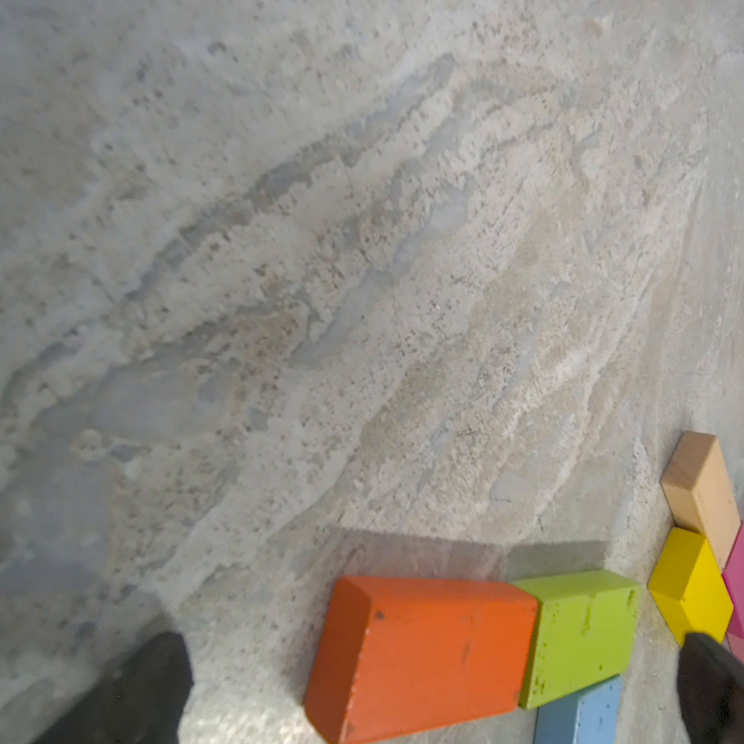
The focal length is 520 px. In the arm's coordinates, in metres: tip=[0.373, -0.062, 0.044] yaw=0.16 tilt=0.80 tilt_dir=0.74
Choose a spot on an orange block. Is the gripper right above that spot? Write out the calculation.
Orange block: pixel (411, 634)
Where the gripper would land: (381, 612)
Offset right in the picture ≈ 0.008 m
Offset up in the picture ≈ -0.008 m
Picture right, in the arm's axes = (cos(yaw), sin(yaw)) = (cos(0.16), sin(0.16)) = (0.987, 0.159)
Picture up, in the arm's axes = (-sin(yaw), cos(yaw)) = (-0.159, 0.987)
Move = offset right × picture right + offset up × picture up = 0.008 × (0.987, 0.159) + (-0.008) × (-0.159, 0.987) = (0.009, -0.007) m
New position = tip + move = (0.373, -0.062) + (0.009, -0.007) = (0.382, -0.069) m
Distance to move = √(0.009² + (-0.007)²) = 0.011 m
Lined up (within 0.02 m)? 0.011 < 0.02, so yes
